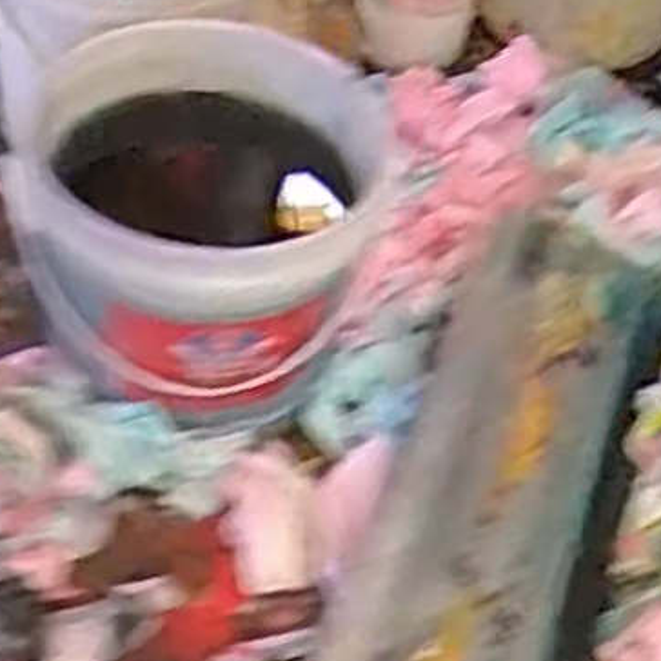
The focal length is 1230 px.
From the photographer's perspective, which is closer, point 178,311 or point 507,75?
point 178,311

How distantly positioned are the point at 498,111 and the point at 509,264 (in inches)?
7.38

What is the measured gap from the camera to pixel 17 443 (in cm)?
64.8

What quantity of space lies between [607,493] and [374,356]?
166mm

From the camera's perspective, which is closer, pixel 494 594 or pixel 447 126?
pixel 494 594

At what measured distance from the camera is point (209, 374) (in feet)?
2.19

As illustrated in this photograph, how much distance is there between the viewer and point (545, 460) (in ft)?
2.24

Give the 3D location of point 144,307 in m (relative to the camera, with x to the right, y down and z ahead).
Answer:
(-0.096, -0.011, 0.631)

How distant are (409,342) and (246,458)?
139 millimetres

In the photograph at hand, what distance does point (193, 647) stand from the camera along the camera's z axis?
0.66 meters

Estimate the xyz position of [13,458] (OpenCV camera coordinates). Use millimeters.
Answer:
(-165, 67, 640)

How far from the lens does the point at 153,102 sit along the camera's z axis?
0.73 m

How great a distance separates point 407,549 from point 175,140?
0.28 m

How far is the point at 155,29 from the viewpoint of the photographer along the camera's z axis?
2.340 ft

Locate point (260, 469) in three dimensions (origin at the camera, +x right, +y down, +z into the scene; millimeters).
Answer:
(-40, 78, 707)

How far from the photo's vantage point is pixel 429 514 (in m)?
0.65

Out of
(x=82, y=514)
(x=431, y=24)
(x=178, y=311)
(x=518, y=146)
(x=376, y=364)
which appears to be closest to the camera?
(x=178, y=311)

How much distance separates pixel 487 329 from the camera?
0.72 m

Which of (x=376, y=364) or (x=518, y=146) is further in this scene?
(x=518, y=146)

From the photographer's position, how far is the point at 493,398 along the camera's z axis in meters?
0.69

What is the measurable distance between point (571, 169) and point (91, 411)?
0.36 metres

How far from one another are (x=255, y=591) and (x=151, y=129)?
27.6cm

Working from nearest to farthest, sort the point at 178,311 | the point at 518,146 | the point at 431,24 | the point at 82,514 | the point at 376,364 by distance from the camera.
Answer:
the point at 178,311, the point at 82,514, the point at 376,364, the point at 518,146, the point at 431,24
